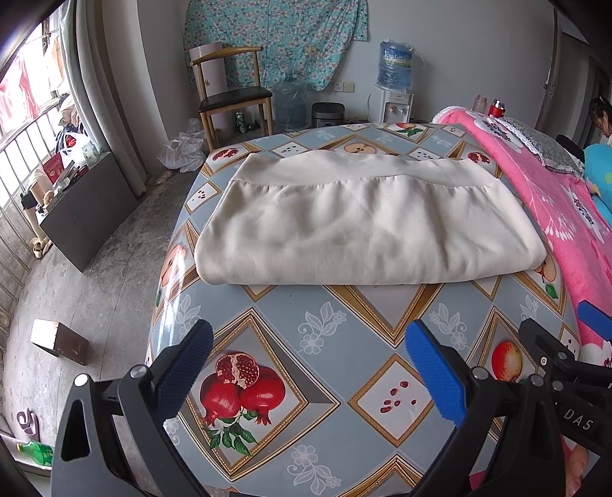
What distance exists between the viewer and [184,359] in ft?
0.249

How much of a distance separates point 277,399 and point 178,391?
0.150m

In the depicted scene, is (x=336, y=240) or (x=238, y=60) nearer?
(x=336, y=240)

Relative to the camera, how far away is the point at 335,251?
24.4 cm

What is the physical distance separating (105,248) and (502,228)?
63.14 inches

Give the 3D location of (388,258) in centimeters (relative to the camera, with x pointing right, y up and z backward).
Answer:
(8.7, -1.0, -23.8)

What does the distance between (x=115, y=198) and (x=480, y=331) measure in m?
1.586

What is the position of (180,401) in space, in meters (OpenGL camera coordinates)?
(-0.047, -0.057, -0.066)

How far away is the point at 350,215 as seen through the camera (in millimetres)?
295

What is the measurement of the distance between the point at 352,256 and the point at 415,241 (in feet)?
0.258

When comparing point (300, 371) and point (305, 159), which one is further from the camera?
point (305, 159)

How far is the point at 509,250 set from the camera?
0.764ft

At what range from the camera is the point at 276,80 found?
4.940 ft

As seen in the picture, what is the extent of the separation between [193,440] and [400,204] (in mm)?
358

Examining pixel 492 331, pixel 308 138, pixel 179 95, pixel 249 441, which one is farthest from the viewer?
pixel 179 95

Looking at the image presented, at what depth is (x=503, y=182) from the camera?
14.38 inches

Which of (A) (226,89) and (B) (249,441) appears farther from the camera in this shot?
(A) (226,89)

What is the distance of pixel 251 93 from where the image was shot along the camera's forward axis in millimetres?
1127

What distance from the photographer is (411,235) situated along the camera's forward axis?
0.255 metres

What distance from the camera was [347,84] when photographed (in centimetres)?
157.5

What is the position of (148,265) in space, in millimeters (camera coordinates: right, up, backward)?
(-716, -71, -900)

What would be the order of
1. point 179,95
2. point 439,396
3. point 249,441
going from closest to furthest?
1. point 439,396
2. point 249,441
3. point 179,95

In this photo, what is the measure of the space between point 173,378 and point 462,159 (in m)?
0.606
